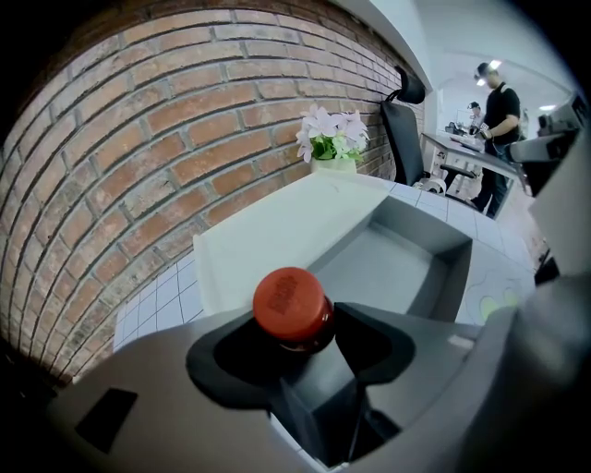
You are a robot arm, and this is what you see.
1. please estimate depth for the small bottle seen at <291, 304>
Maybe 6.5 centimetres.
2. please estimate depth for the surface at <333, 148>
Maybe 25.0 centimetres.
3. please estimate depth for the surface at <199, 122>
Maybe 19.4 centimetres.
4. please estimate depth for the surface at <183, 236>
Maybe 26.5 centimetres.
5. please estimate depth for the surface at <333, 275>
Maybe 16.4 centimetres.
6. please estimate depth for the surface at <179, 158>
Maybe 20.2 centimetres.
